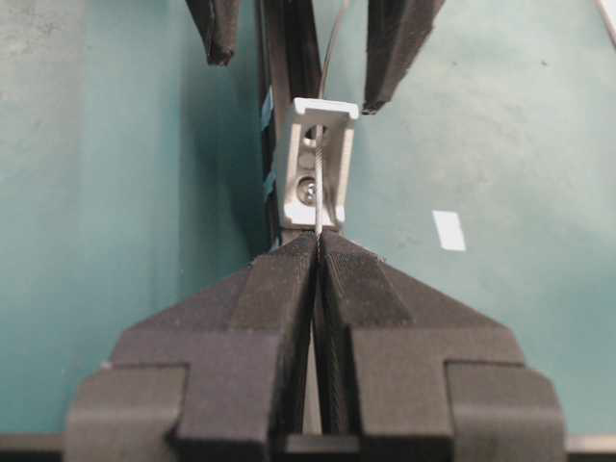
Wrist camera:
The estimated depth of point (238, 130) from the camera is 0.244 metres.
The estimated depth of point (263, 177) from the camera is 0.234 metres.
The estimated depth of point (112, 84) from the camera is 0.240 metres.
